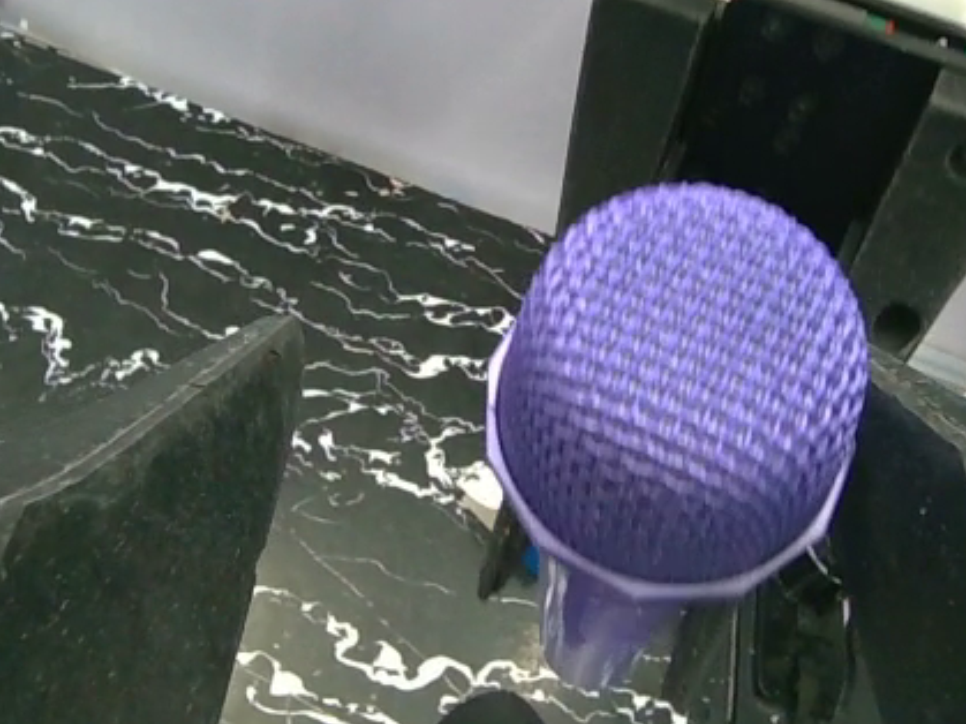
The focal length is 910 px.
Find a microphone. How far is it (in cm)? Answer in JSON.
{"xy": [681, 374], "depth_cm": 9.6}
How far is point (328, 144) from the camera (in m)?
0.825
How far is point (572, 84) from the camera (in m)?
0.753
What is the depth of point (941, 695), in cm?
9.5
